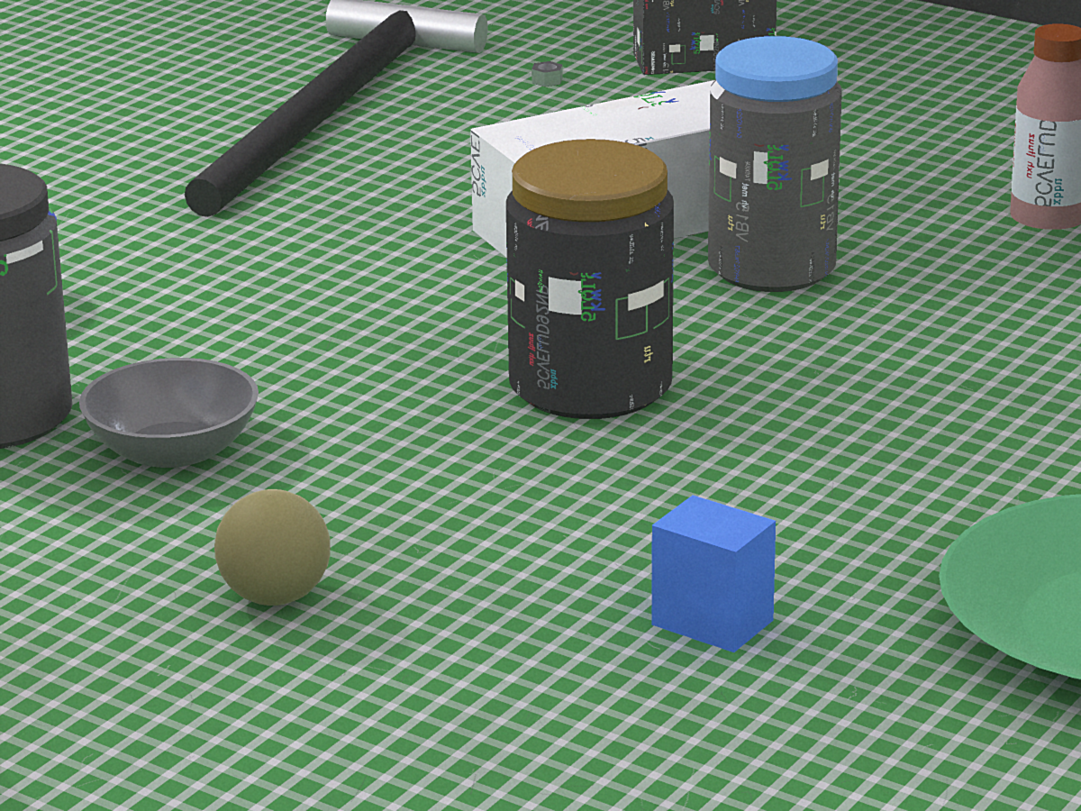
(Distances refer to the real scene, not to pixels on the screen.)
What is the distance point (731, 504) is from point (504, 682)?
203 millimetres

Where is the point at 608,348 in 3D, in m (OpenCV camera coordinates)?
(0.036, -0.030, 1.681)

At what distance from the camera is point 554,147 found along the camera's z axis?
1706 mm

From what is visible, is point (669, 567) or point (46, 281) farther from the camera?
point (46, 281)

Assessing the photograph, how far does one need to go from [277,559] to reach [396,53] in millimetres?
741

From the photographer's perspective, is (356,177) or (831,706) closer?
(831,706)

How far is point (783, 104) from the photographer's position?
1.79m

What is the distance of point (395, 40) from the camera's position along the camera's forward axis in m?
2.17

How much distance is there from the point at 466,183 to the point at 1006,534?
1.837 ft

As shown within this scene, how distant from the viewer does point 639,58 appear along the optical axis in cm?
217.0

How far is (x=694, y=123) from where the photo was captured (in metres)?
1.90

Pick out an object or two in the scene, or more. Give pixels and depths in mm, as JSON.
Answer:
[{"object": "nut", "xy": [547, 74], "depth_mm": 2139}, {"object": "bottle", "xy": [1049, 132], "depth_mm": 1895}]

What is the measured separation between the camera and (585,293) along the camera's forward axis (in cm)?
166.6

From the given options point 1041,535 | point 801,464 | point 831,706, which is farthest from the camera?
point 801,464

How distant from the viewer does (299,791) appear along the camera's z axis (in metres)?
1.39

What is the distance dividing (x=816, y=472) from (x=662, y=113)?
0.35 metres

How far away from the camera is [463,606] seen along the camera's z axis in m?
1.53

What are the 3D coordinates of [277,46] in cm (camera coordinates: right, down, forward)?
(-18.2, -24.8, 221.8)
